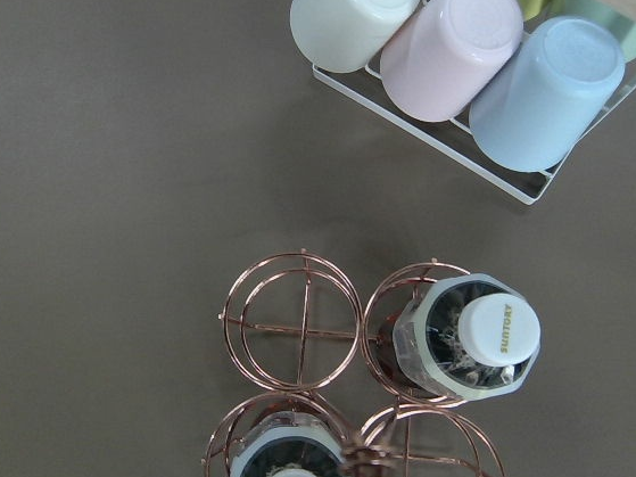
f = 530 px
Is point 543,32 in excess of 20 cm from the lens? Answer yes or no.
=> Yes.
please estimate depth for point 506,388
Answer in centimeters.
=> It's roughly 30.0 cm from the lens.
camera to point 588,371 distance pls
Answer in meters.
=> Somewhere near 0.425 m.
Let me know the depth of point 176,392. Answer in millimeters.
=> Around 443 mm.
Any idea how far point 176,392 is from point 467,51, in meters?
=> Around 0.343 m.
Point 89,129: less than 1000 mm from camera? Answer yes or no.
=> Yes.
